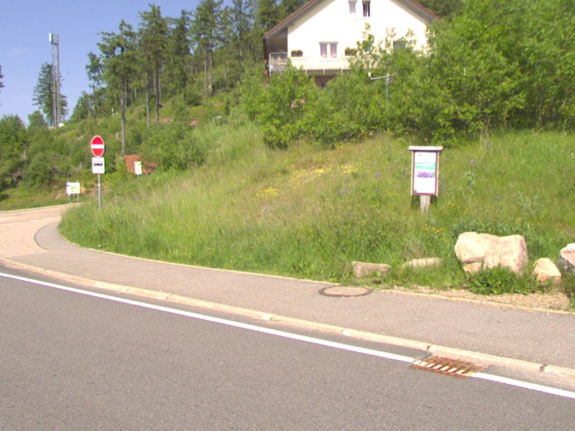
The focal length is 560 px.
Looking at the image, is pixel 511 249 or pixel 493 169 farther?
pixel 493 169

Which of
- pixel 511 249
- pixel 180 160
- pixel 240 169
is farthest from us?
pixel 180 160

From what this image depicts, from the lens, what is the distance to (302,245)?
9928 mm

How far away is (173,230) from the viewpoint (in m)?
13.0

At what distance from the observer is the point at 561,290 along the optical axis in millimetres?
7355

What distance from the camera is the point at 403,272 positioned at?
821cm

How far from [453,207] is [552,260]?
2928mm

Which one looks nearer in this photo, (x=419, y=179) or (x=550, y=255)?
(x=550, y=255)

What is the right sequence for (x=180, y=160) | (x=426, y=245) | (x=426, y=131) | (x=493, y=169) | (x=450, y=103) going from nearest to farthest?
(x=426, y=245), (x=493, y=169), (x=450, y=103), (x=426, y=131), (x=180, y=160)

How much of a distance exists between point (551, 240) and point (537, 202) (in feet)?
6.20

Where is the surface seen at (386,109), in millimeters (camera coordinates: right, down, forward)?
(3729, -3889, 20844)

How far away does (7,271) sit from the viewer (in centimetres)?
1138

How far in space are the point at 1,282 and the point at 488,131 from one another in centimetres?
1334

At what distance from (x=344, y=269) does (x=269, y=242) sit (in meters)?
1.83

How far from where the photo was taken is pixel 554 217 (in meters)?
9.64

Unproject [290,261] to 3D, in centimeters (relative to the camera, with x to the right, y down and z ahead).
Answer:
(5, 75, 956)

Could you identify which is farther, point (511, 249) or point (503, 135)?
point (503, 135)

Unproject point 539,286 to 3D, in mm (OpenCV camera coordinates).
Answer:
(3305, 902, 7437)

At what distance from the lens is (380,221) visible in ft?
32.4

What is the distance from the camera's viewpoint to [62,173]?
69.1 metres

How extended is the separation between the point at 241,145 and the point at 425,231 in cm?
1677

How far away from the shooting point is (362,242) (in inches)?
367

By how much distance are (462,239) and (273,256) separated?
319 cm
